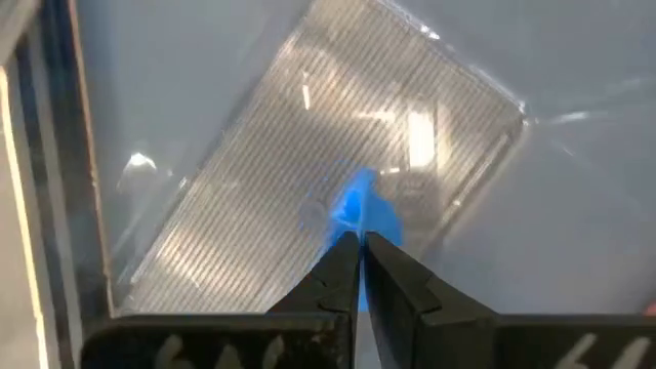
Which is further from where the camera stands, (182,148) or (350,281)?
(182,148)

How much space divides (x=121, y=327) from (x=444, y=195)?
5.89 inches

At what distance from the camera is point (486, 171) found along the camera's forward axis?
6.34 inches

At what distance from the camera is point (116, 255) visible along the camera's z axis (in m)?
0.16

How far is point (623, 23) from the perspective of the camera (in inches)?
6.00

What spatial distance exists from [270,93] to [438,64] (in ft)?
0.26

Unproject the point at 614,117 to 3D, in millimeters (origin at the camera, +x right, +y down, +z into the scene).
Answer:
(137, -34, 158)

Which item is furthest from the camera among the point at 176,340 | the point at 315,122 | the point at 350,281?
the point at 315,122

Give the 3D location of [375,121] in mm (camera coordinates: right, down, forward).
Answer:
(21, -32, 157)

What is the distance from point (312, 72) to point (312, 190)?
55 millimetres

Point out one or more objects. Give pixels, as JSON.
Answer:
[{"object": "blue measuring cup", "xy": [361, 209]}]

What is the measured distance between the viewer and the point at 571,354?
1.43 inches

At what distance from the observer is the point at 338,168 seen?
15.9 centimetres

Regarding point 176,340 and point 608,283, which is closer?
point 176,340

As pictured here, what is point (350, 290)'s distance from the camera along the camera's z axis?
6.7 centimetres

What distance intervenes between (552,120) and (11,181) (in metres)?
0.26

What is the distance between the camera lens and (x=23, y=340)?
16.1 cm

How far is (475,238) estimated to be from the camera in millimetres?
166
